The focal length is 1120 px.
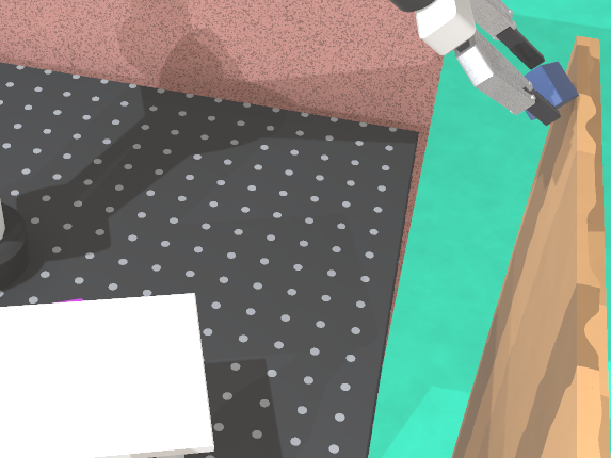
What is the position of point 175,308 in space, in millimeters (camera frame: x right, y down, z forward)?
(-89, 54, 766)

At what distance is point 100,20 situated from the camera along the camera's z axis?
1080 millimetres

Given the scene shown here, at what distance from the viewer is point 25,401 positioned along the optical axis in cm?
70.3

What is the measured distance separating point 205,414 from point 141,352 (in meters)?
0.066

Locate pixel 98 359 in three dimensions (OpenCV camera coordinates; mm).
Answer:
(-135, 85, 730)

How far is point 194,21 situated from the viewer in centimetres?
106.2

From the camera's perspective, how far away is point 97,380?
2.356 feet

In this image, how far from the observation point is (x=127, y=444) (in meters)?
0.686

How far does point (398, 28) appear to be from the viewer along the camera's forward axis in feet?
3.374

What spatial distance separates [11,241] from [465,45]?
0.386 meters

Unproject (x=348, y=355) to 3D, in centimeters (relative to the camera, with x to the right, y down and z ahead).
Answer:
(3.3, 9.9, 87.8)

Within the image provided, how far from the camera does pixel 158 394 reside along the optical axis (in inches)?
28.11

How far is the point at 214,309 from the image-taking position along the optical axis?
2.958 feet

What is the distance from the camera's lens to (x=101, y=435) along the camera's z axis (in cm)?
68.9
